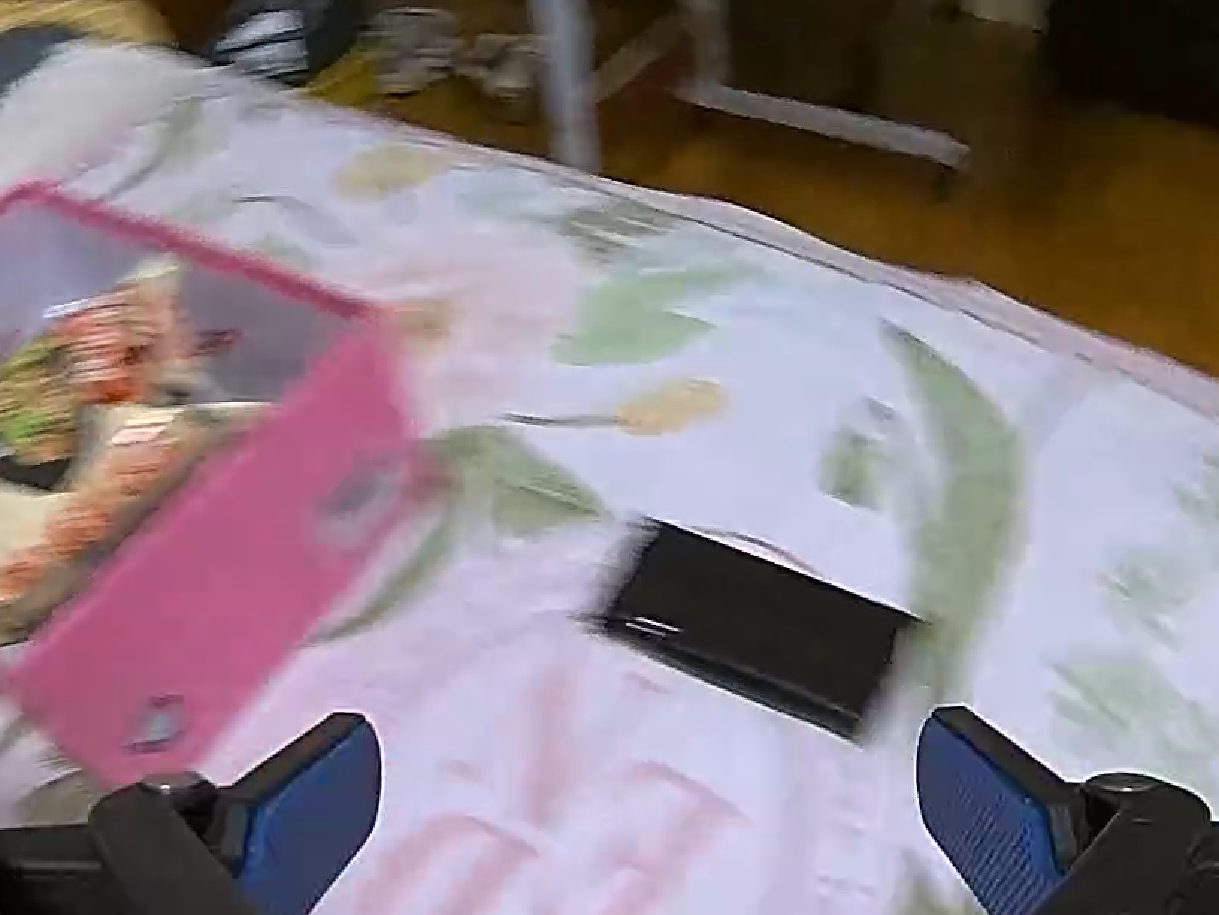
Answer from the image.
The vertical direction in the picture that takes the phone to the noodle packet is up.
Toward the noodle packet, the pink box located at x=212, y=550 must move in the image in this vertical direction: up.
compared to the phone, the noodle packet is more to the left in this shot.
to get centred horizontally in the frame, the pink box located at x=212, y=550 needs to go right.
